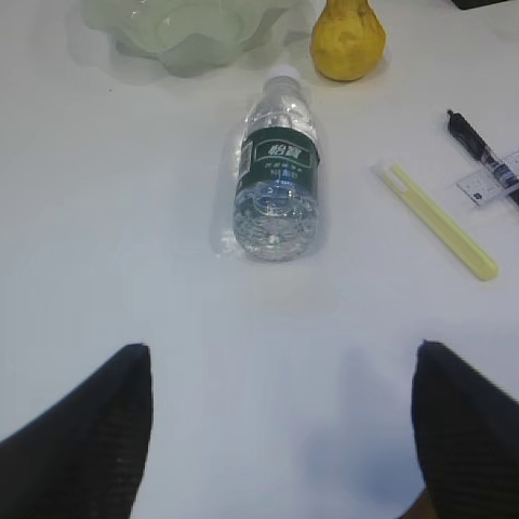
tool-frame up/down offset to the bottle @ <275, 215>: 3.7 centimetres down
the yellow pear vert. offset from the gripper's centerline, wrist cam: 7.2 centimetres up
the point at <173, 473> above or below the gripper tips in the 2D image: below
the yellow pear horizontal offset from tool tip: 6.3 centimetres right
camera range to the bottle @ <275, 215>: 35.2 centimetres
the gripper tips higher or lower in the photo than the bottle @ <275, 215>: lower
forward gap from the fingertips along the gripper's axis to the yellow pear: 39.8 centimetres
